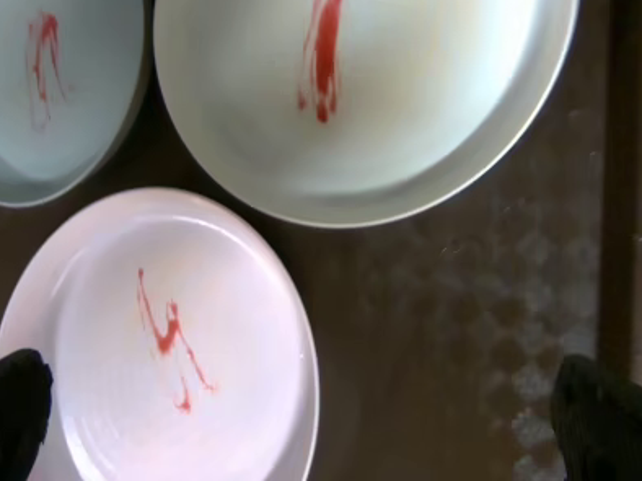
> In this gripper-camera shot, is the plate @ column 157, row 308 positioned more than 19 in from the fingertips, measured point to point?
no
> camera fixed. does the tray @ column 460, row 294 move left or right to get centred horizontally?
left
